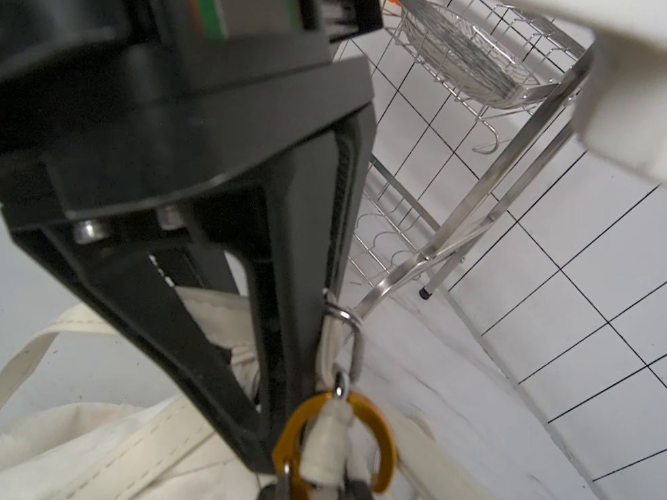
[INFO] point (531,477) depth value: 54.2 centimetres.
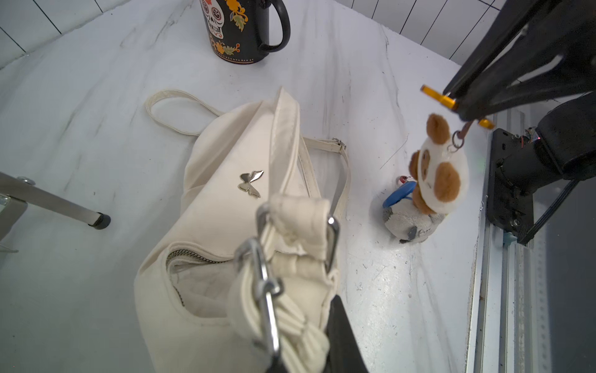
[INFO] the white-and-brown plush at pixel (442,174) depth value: 14.7 centimetres.
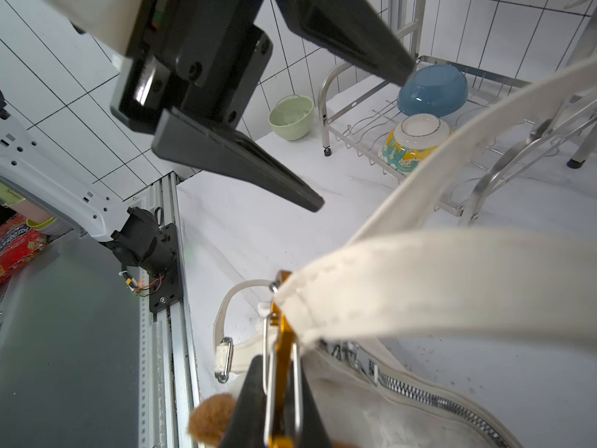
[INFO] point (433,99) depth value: 46.7 centimetres.
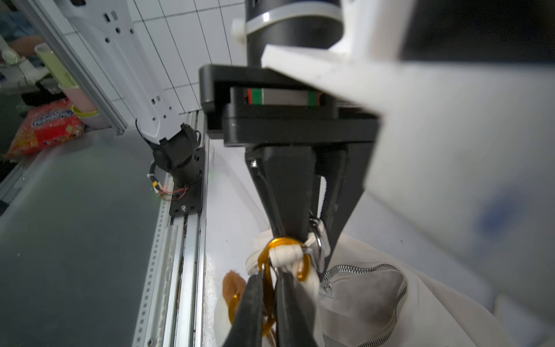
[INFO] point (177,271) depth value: 36.0 centimetres.
